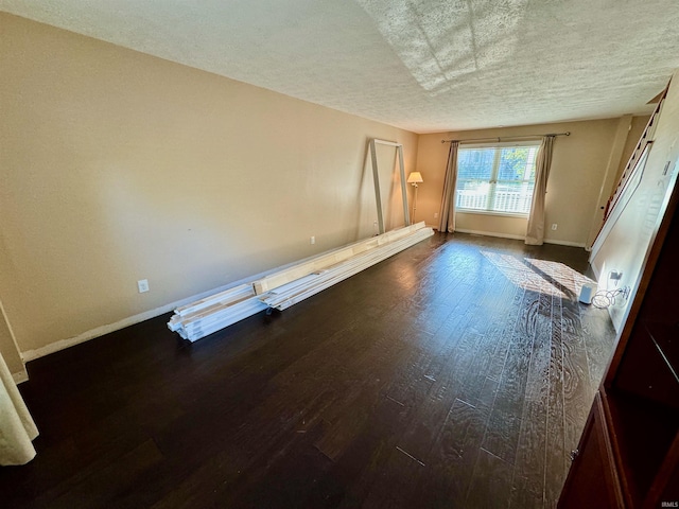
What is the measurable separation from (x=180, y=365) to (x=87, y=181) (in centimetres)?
156

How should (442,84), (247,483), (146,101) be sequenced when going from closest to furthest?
(247,483) → (146,101) → (442,84)

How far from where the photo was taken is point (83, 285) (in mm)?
2121

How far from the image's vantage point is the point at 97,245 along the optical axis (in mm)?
2137

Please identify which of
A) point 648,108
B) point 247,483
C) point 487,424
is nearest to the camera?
point 247,483

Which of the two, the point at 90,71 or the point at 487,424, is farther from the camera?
the point at 90,71

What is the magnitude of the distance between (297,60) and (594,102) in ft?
12.7

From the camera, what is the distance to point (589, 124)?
4688 mm

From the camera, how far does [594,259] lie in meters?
4.05

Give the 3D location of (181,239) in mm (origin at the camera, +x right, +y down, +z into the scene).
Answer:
(-1553, -152, 2639)

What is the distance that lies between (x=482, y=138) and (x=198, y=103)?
5485mm

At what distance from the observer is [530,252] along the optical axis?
4.80 metres

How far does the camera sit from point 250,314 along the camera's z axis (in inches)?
104

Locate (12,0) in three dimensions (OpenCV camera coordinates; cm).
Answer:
(-181, -141, 148)

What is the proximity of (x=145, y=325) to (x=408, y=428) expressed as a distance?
2368 mm

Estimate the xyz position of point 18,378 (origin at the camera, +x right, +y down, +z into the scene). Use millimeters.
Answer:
(-2103, 810, 1754)

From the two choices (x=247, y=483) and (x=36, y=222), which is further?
(x=36, y=222)

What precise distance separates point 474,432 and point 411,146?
614cm

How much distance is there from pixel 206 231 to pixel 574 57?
3611mm

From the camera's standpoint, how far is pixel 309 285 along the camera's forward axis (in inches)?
123

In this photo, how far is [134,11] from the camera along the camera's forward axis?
158cm

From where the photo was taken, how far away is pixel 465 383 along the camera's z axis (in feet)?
5.90

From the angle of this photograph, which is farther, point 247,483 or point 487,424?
point 487,424
